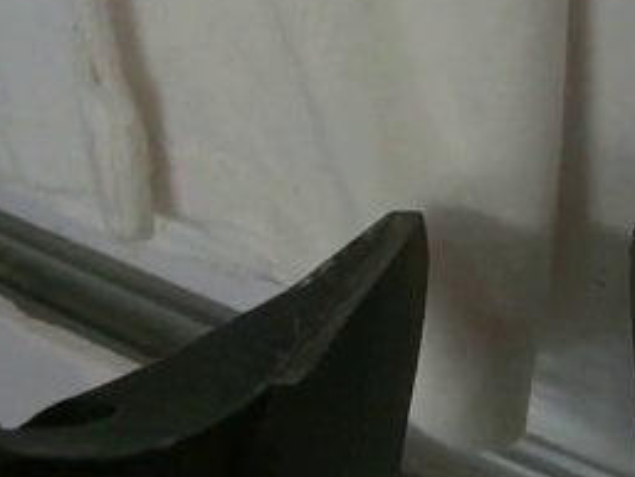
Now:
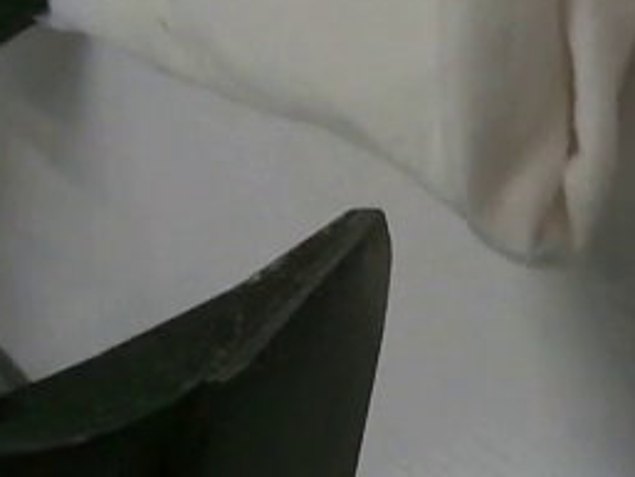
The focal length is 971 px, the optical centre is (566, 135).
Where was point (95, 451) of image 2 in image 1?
on the gripper
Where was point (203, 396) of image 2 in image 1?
on the gripper
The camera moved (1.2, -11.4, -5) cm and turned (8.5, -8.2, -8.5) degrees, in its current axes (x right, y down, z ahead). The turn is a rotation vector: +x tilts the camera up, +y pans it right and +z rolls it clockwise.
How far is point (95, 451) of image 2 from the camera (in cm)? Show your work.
Same point in image 1: it moves with the camera, so can't triangulate
Depth ~ 5.9 cm
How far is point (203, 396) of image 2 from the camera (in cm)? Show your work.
Same point in image 1: it moves with the camera, so can't triangulate
Depth ~ 7.9 cm
